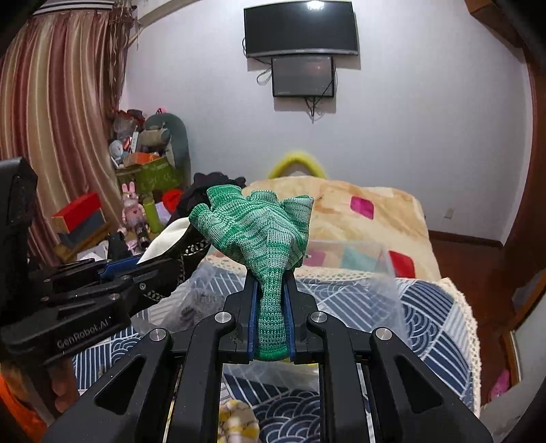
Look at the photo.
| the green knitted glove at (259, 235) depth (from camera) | 10.5 cm |
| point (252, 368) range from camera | 17.7 cm |
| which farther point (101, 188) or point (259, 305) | point (101, 188) |
